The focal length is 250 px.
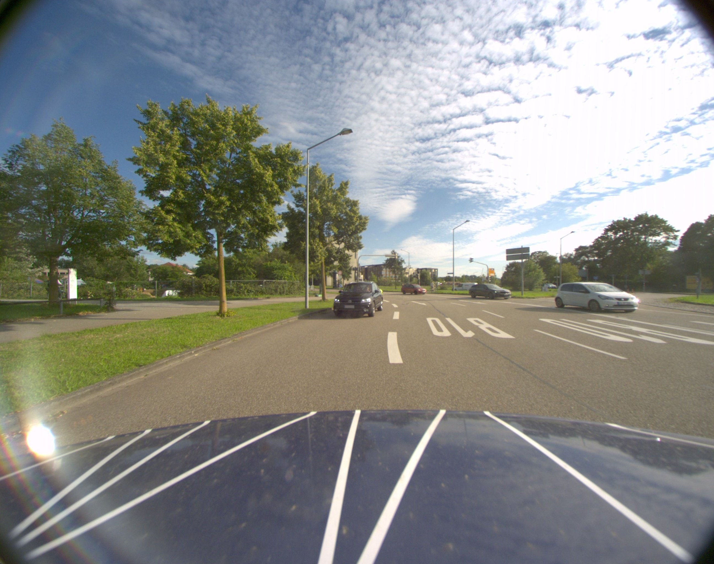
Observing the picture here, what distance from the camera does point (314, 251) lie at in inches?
644

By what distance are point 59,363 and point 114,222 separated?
10.0 m

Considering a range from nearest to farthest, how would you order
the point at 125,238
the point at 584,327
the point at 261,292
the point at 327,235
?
the point at 584,327
the point at 125,238
the point at 327,235
the point at 261,292

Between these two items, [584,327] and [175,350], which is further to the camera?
[584,327]

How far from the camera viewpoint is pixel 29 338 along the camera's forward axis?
23.8 feet

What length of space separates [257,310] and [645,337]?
52.5ft

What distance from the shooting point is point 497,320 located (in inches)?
419

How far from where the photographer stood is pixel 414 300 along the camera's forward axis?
2499 centimetres

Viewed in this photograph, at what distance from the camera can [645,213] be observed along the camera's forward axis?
6501cm

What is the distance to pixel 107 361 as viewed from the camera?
17.3ft

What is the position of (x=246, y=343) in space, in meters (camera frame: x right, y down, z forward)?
(-3.16, 1.66, 7.06)

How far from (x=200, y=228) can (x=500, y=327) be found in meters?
12.0

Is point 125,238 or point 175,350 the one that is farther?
point 125,238

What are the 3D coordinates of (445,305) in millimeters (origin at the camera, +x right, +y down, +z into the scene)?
(6299, 1502, 18099)

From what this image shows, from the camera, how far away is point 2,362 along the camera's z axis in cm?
511

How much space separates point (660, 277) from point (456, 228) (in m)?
58.3

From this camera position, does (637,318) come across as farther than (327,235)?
No

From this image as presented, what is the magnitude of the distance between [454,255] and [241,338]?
35241 millimetres

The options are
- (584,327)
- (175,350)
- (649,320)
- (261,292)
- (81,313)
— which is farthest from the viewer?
(261,292)

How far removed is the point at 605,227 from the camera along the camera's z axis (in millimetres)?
70637

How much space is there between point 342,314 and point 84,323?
984 centimetres

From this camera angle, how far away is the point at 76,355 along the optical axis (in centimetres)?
571

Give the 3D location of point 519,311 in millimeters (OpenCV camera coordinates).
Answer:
(8912, 1459, 13852)
